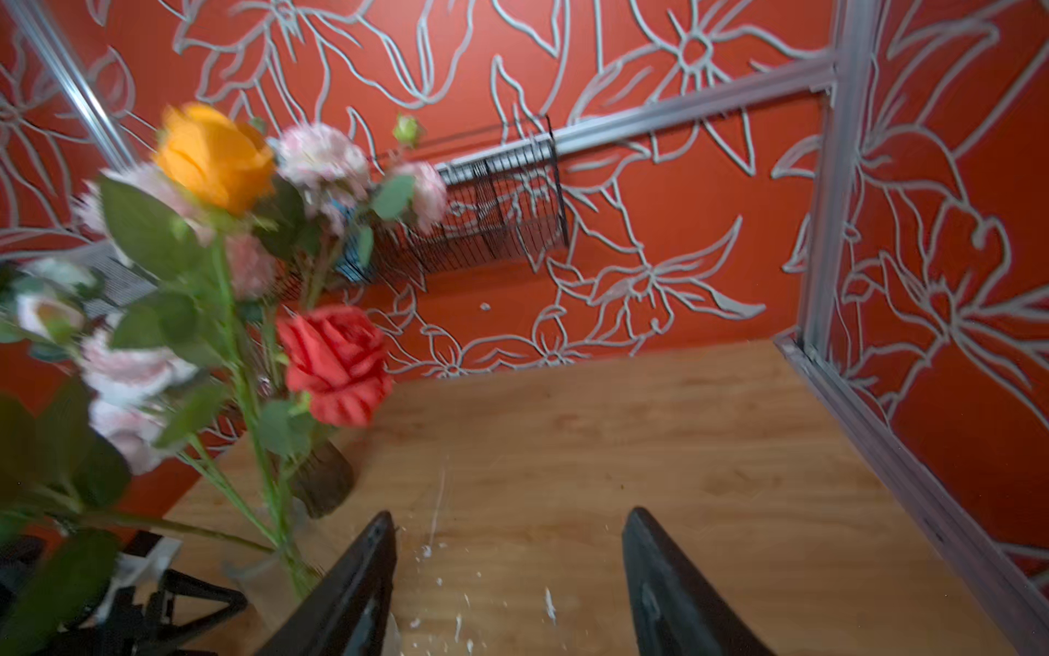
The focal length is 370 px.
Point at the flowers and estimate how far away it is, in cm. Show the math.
Pixel: (334, 364)
Opposite edges: (326, 306), (345, 426)
Apparent span = √((345 − 326)² + (426 − 306)²) = 121 px
Real span ≈ 8.2 cm
Distance from the camera = focal length × real span ÷ apparent span = 370 × 8.2 ÷ 121 = 25.1 cm
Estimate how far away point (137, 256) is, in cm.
21.2
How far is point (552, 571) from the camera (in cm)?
42.3
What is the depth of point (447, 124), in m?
0.601
